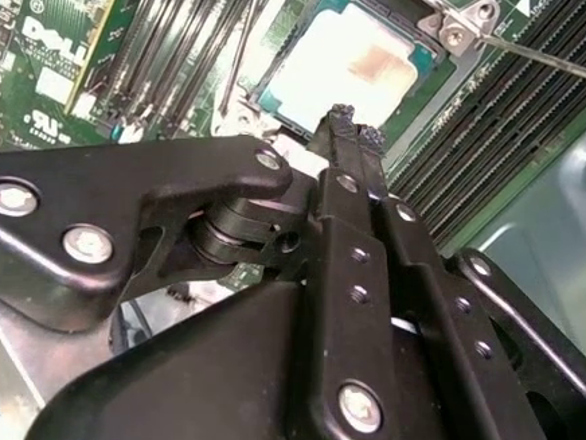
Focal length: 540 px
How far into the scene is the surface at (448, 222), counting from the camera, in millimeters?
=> 230 mm.
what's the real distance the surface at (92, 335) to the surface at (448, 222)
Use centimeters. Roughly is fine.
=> 18 cm.
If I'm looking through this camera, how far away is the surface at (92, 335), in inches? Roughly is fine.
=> 3 in.
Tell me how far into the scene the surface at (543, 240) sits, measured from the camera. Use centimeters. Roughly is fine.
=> 20 cm.
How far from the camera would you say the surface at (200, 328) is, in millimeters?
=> 72 mm.
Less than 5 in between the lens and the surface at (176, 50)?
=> No.
